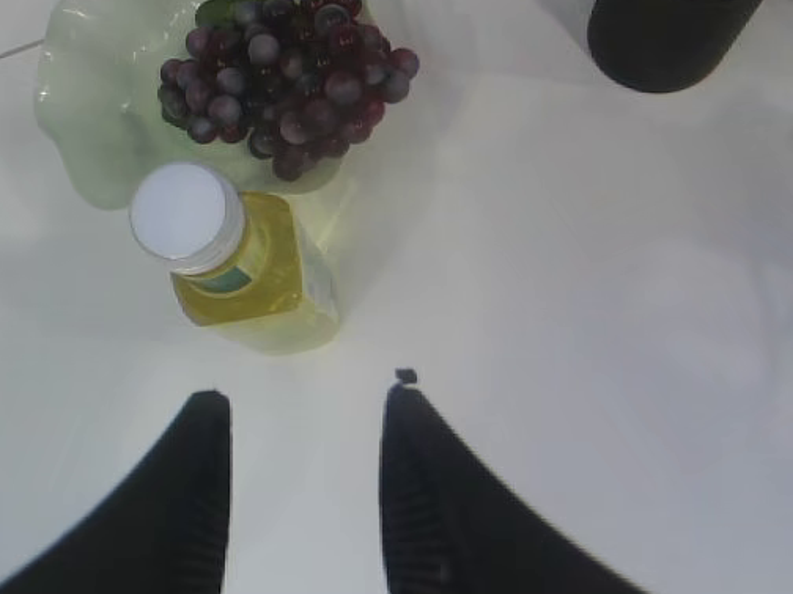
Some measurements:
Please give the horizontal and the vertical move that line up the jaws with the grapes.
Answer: 5 mm left, then 4 mm up
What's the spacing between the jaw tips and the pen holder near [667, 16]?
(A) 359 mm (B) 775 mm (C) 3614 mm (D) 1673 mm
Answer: A
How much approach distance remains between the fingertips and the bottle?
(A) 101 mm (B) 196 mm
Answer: B
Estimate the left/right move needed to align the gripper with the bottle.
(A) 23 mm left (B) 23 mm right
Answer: A
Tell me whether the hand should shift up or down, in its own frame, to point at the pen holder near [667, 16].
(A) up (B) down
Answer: A
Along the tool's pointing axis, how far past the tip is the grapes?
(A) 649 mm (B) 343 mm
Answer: B
